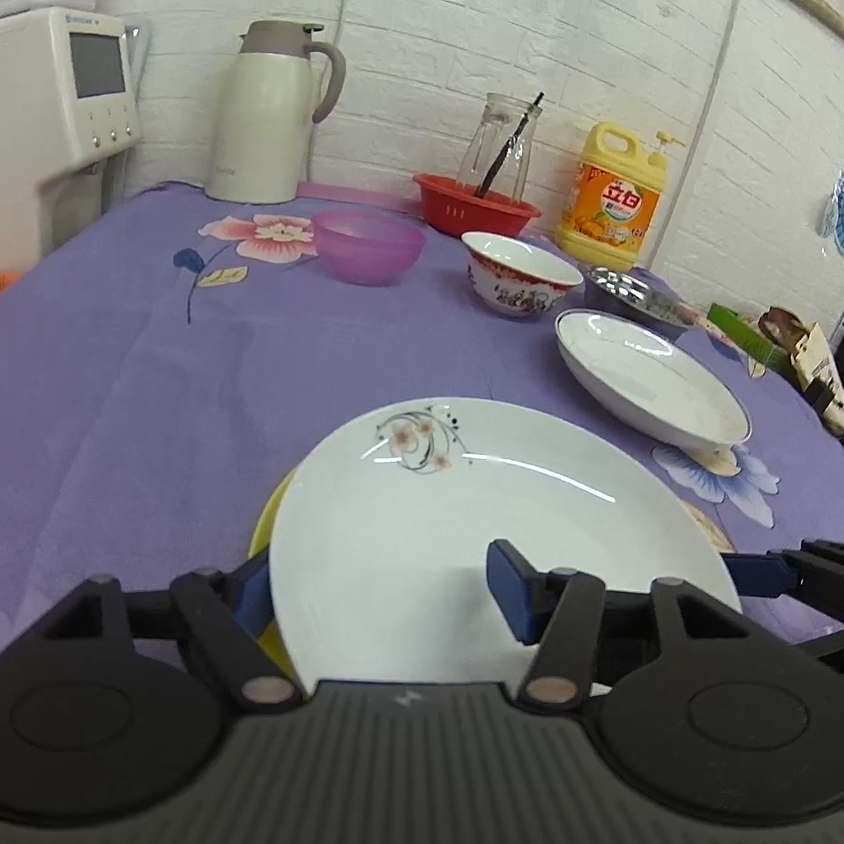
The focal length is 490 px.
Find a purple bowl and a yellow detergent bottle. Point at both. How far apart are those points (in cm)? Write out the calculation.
Purple bowl: pixel (369, 244), depth ~ 35.7 cm
Yellow detergent bottle: pixel (612, 195), depth ~ 64.8 cm
Difference across the image ~ 41.2 cm
Depth difference = 64.8 - 35.7 = 29.1 cm
Total distance = sqrt(difference across the image**2 + depth difference**2) = sqrt(41.2**2 + 29.1**2) = 50.4 cm
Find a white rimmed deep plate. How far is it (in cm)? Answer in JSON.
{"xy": [651, 377], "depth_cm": 37.5}
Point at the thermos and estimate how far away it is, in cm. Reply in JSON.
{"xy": [274, 111], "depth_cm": 49.3}
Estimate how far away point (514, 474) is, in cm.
20.9
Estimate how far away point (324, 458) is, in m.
0.164
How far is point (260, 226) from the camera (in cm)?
47.1
